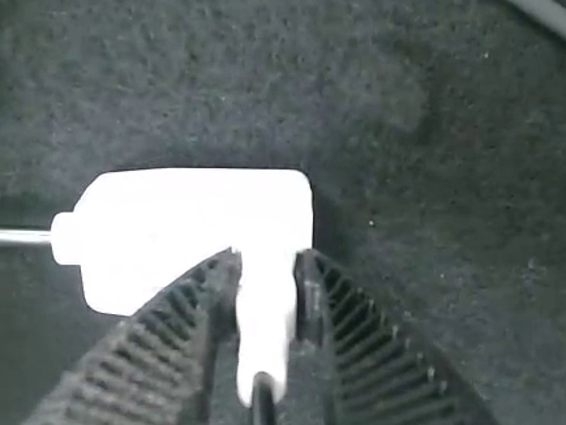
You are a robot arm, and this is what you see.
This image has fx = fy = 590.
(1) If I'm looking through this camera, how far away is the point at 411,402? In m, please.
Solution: 0.088
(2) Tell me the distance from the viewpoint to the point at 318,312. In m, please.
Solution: 0.111
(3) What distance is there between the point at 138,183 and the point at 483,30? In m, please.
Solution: 0.076
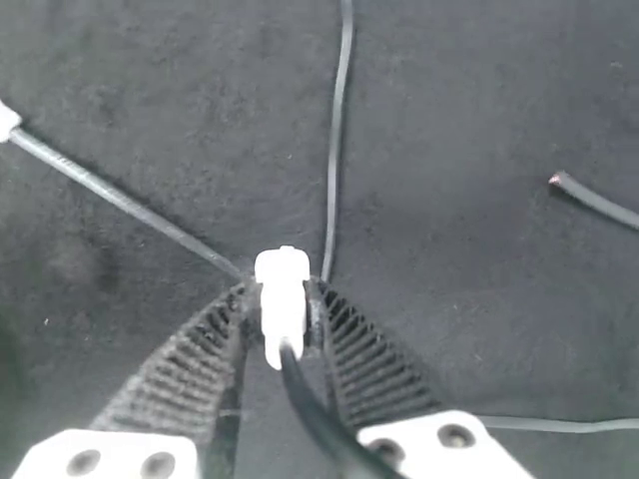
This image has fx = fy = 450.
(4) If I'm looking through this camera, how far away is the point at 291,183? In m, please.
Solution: 0.171
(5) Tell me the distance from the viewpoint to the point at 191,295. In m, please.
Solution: 0.176
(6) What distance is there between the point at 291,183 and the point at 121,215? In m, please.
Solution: 0.064
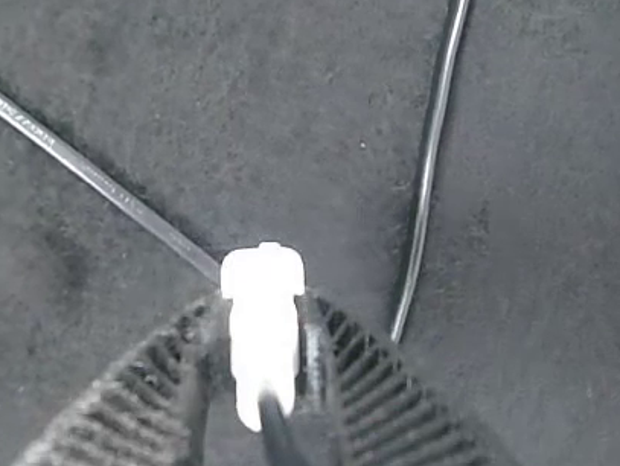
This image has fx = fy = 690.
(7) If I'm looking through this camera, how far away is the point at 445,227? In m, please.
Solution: 0.174
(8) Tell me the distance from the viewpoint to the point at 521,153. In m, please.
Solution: 0.173
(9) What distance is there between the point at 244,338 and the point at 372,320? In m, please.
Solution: 0.066
